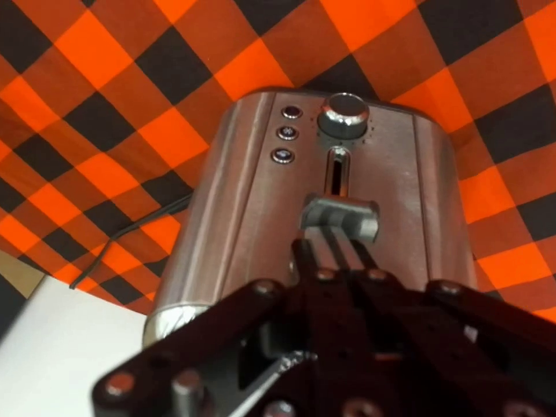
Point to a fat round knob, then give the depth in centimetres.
column 343, row 116, 22.8 cm
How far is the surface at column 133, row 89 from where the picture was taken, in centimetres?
About 29.1 cm.
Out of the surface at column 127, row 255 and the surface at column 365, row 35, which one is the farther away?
The surface at column 127, row 255.
